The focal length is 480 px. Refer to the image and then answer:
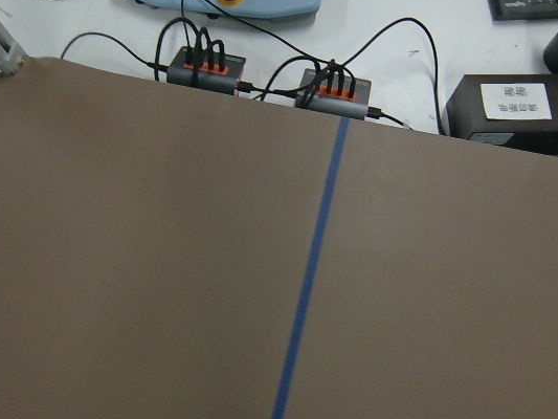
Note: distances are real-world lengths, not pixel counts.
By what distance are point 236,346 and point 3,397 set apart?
0.709 ft

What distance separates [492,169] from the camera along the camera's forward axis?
51.8cm

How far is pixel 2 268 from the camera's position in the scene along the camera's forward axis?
1.587 ft

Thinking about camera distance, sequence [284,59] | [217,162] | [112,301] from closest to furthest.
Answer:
[112,301] → [217,162] → [284,59]

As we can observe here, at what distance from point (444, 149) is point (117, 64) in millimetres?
455

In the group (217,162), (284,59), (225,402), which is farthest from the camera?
(284,59)

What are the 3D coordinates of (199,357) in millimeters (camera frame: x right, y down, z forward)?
(-75, 140, 456)

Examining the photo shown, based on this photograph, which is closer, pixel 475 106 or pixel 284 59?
pixel 475 106

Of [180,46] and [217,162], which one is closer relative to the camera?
[217,162]

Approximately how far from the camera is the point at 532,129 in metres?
0.572

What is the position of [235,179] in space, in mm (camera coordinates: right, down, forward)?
(-46, -32, 514)

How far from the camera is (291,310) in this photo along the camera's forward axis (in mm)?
470

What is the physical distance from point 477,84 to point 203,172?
352 mm

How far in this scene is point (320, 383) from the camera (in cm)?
44.8

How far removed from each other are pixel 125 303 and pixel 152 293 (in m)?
0.027

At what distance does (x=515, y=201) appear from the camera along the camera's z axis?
506 millimetres

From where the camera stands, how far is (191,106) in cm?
54.2

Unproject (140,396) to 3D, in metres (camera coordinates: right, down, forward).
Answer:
(-0.127, 0.172, 0.445)

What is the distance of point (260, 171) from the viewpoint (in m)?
0.517

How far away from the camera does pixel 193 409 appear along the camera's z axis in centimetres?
44.1

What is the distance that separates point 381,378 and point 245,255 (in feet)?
0.579

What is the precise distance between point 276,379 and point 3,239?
307 mm

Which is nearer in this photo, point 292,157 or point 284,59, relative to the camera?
point 292,157
